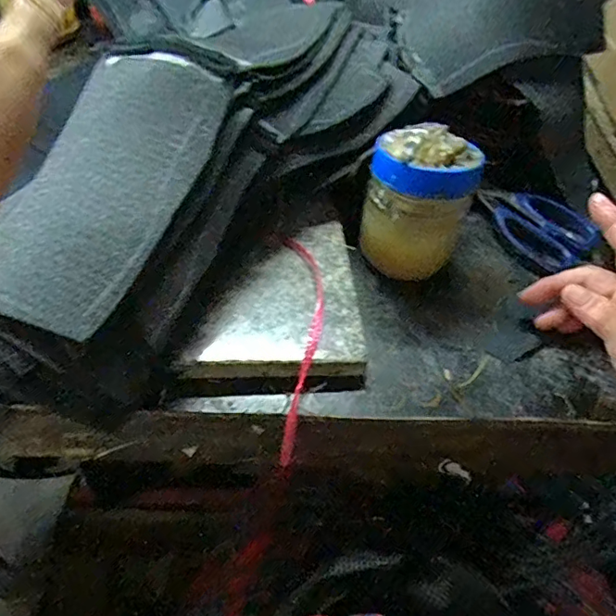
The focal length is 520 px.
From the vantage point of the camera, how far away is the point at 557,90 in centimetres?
47.1

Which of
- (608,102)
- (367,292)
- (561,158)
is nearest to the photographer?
(367,292)

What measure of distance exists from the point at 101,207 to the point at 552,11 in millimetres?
411

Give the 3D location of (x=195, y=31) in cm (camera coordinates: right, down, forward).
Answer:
(-13.0, -32.1, 60.4)

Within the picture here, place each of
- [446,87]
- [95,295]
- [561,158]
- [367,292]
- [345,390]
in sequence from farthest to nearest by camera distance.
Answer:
[561,158], [446,87], [367,292], [345,390], [95,295]

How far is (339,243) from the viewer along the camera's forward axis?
41.3cm

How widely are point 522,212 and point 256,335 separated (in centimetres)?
27.2

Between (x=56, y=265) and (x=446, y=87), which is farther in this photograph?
(x=446, y=87)

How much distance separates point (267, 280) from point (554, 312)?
207mm

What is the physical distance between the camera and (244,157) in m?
0.34

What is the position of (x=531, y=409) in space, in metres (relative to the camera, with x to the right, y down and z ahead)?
(0.150, 0.069, 0.352)

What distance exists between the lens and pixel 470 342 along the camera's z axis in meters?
0.38

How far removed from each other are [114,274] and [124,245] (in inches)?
0.76

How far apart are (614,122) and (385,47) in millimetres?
932

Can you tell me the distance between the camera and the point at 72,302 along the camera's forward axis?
27.0 centimetres

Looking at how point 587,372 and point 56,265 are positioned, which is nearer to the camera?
point 56,265

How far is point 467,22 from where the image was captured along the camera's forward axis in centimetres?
44.5

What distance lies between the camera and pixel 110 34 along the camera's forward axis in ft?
1.98

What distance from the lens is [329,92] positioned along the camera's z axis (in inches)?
17.03

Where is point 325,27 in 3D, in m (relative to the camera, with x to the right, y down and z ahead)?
(0.015, -0.238, 0.446)

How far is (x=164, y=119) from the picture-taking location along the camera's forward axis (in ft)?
1.06

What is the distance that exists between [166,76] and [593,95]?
1184 millimetres

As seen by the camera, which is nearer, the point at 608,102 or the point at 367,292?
the point at 367,292
